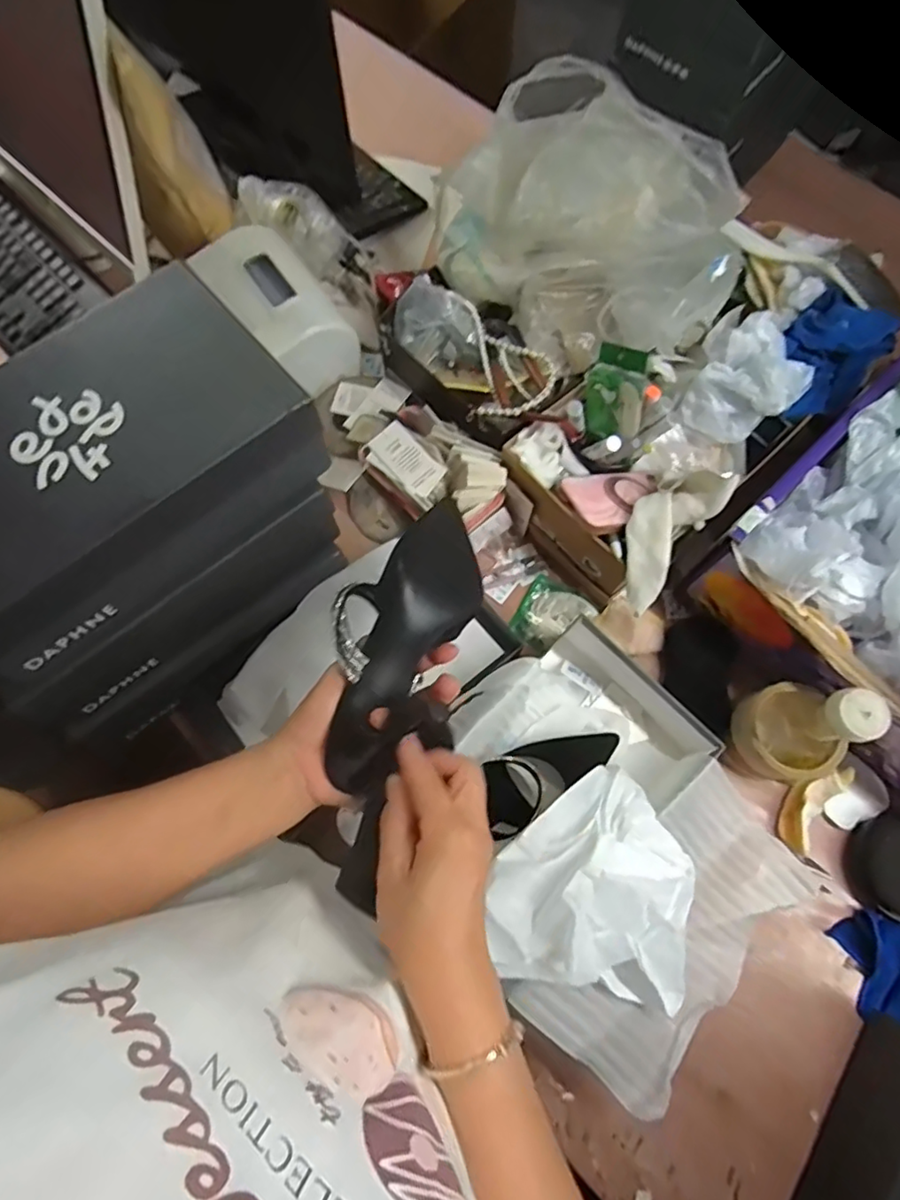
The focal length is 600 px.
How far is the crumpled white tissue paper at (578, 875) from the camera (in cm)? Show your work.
Opposite edges: (615, 767), (617, 996)
Physical span: about 18.3 cm
Span in the image = sqrt((617 - 615)^2 + (996 - 767)^2) = 229 px
Depth = focal length * physical span / span in the image = 600 * 18.3 / 229 = 47.9 cm
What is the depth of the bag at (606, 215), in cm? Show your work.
Opposite edges: (481, 140), (717, 314)
Physical span: about 31.1 cm
Span in the image = sqrt((717 - 481)^2 + (314 - 140)^2) = 293 px
Depth = focal length * physical span / span in the image = 600 * 31.1 / 293 = 63.7 cm
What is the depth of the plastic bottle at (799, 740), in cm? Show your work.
Opposite edges: (731, 717), (889, 728)
Physical span: about 13.8 cm
Span in the image = sqrt((889 - 731)^2 + (728 - 717)^2) = 158 px
Depth = focal length * physical span / span in the image = 600 * 13.8 / 158 = 52.4 cm
